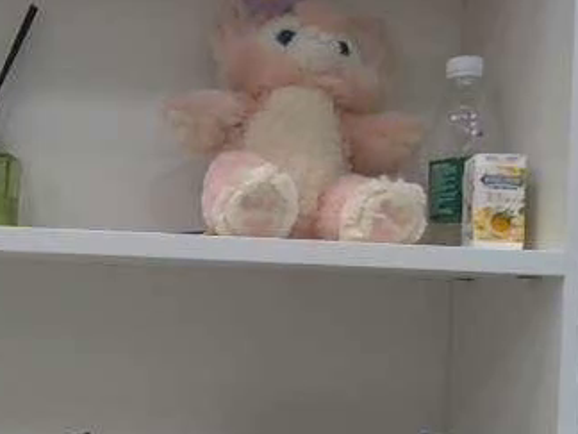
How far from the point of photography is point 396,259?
1.685 feet

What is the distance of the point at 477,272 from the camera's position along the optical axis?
1.749ft

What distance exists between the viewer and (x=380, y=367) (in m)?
0.74

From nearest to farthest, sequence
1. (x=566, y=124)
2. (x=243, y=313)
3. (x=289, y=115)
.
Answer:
(x=566, y=124), (x=289, y=115), (x=243, y=313)

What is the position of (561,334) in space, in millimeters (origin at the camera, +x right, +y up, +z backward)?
(200, -88, -529)

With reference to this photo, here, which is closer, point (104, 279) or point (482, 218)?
point (482, 218)

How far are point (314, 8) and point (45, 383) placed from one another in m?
0.46

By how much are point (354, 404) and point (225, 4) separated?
0.43m

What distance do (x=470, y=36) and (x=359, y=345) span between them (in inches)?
13.31

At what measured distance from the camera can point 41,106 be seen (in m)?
0.72

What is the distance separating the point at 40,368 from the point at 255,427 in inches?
9.20

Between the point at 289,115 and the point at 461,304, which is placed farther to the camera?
the point at 461,304

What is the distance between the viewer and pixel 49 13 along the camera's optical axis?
2.396 feet

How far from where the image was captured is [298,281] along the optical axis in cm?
73.5

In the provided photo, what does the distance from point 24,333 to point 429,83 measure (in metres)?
0.50

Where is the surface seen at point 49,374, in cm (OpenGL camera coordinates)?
(-24.9, -16.3, -69.3)

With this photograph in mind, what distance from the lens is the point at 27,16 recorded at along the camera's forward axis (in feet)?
2.33

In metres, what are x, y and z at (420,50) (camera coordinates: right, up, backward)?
(0.136, 0.173, -0.773)

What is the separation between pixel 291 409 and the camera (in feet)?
2.36

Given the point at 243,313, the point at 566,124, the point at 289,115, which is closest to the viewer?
the point at 566,124

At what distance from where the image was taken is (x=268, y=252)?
1.651 ft

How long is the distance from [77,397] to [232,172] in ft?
1.04

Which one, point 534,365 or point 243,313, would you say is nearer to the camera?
point 534,365
